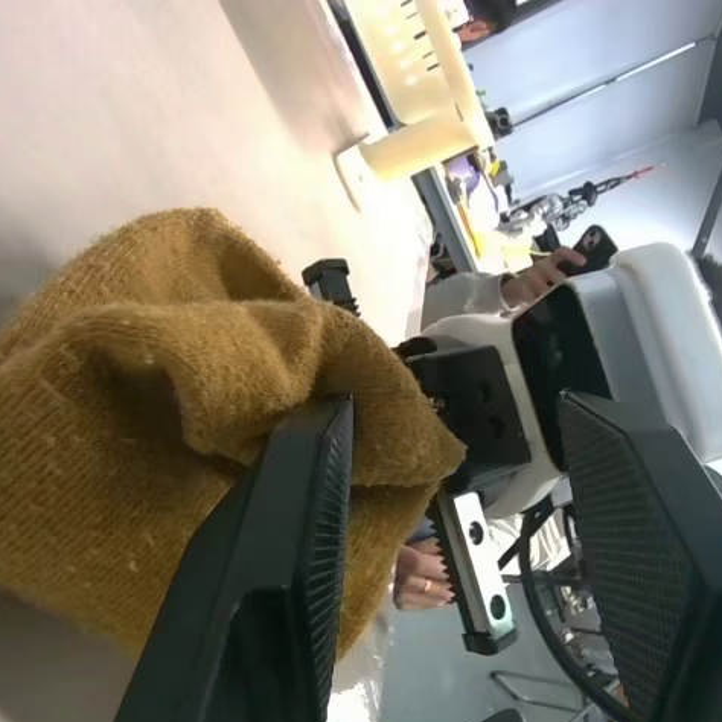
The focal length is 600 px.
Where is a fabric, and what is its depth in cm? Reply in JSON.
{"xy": [73, 460], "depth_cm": 8.3}
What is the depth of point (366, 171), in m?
0.468
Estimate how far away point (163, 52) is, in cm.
23.5
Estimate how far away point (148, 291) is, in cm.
11.4
